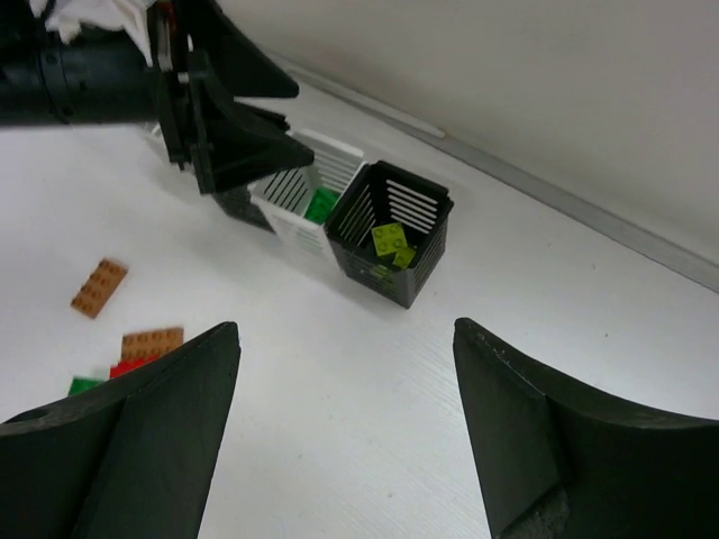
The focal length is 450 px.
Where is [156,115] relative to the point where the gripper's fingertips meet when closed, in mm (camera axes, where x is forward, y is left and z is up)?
(127, 123, 118)

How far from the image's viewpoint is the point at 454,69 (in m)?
0.443

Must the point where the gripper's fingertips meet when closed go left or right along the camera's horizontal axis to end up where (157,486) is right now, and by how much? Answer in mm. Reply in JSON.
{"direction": "left", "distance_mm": 36}

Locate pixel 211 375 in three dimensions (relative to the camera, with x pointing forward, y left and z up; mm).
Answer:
(121, 41, -28)

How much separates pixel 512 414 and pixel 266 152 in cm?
26.0

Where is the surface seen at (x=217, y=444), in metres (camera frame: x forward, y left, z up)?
(0.125, 0.041, -0.049)

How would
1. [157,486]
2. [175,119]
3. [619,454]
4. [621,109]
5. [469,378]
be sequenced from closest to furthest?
[619,454]
[157,486]
[469,378]
[175,119]
[621,109]

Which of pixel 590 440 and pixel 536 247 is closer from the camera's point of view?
pixel 590 440

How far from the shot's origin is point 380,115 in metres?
0.547

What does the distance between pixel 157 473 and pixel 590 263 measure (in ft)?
1.448

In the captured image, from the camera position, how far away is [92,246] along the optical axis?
1.703 feet

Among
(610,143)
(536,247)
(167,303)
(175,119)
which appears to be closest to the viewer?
(175,119)

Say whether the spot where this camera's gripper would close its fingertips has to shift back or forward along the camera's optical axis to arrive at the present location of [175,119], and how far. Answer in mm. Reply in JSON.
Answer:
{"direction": "forward", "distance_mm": 116}

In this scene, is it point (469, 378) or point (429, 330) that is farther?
point (429, 330)

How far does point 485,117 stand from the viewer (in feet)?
1.549

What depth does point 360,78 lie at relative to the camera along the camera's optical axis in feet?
1.814

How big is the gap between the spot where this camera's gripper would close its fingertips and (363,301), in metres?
0.303

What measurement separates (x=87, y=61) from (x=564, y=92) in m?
0.361

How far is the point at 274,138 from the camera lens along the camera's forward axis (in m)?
0.296

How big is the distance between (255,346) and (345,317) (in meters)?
0.096

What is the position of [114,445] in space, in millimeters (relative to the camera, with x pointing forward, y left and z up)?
(74, 42, -29)

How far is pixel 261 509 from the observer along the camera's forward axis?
392 mm

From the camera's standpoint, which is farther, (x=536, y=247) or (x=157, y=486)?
(x=536, y=247)

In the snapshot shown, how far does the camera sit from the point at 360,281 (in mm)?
449

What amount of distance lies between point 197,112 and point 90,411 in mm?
216

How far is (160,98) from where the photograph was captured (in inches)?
9.94

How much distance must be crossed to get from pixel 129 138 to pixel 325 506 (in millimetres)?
503
